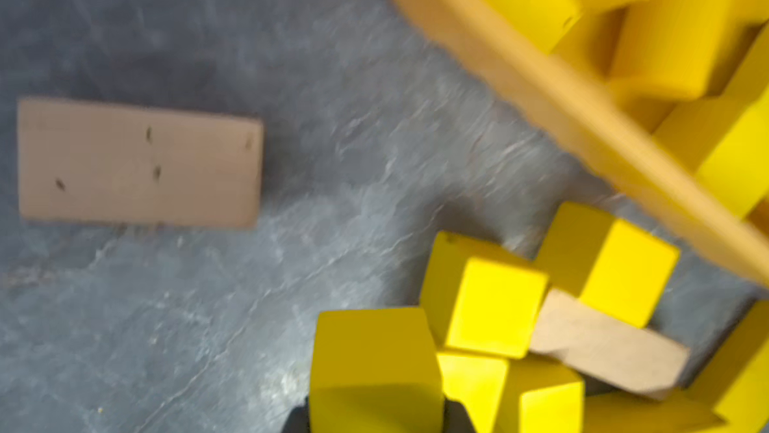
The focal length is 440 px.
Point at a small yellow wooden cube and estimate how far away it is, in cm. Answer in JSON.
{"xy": [376, 382], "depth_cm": 7.7}
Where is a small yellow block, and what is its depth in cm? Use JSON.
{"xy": [610, 263], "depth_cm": 15.2}
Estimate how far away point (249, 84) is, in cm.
14.7
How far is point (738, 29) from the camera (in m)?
0.175
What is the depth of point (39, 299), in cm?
14.5
